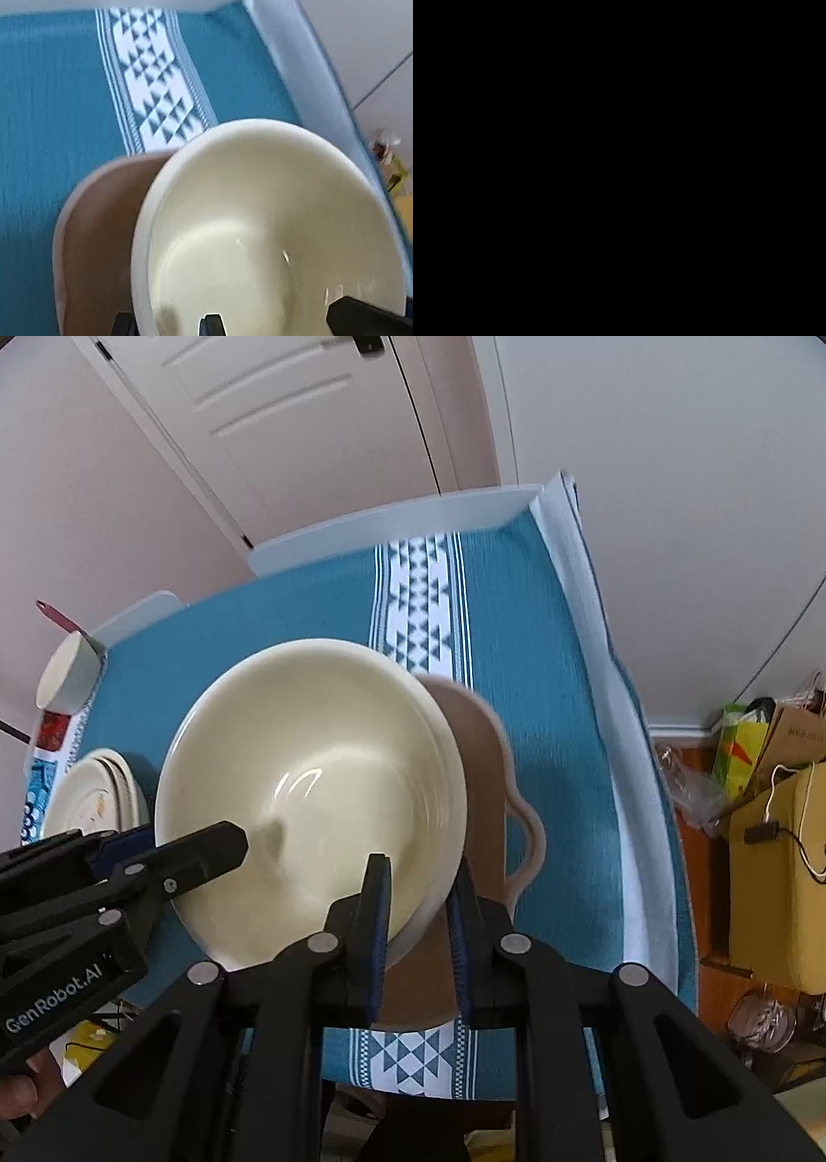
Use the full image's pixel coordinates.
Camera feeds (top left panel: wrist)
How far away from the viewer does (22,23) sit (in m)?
0.263

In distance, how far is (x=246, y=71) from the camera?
0.315 m

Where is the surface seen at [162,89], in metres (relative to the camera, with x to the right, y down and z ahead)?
(-0.032, -0.059, 0.270)

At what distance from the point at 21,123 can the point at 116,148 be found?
0.064 meters

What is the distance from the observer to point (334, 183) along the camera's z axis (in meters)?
0.156

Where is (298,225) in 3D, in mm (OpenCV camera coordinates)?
(43, 25, 167)

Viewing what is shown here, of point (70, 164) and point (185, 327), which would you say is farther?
point (70, 164)

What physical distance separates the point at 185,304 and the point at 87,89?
0.168 metres

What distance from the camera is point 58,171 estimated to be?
209 millimetres

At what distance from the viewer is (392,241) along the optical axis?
5.90 inches

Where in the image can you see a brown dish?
(103,248)

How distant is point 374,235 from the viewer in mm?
153

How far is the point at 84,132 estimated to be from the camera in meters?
0.229

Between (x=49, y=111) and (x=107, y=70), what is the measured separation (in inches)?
2.26

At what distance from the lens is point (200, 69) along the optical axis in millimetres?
298

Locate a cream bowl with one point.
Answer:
(266, 260)

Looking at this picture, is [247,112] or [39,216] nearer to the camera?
[39,216]

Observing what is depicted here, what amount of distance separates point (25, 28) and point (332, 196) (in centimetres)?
25.8

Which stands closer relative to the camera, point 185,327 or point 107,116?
point 185,327
